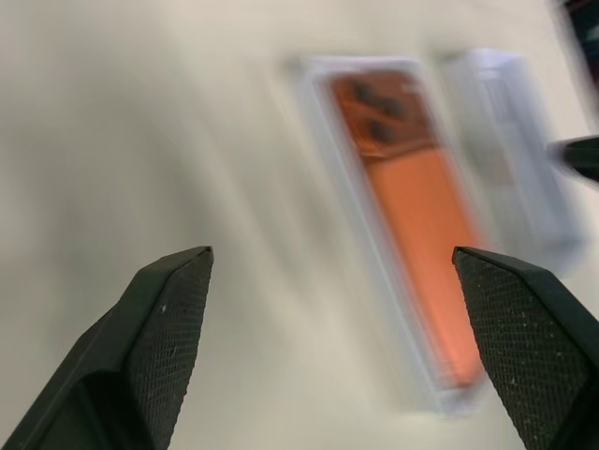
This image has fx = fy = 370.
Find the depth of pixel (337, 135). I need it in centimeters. 16.3
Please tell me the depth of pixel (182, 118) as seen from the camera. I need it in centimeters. 13.4
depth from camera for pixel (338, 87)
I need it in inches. 6.5
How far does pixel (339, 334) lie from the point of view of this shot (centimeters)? 15.2
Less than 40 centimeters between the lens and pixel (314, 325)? yes
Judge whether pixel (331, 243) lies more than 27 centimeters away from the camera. no
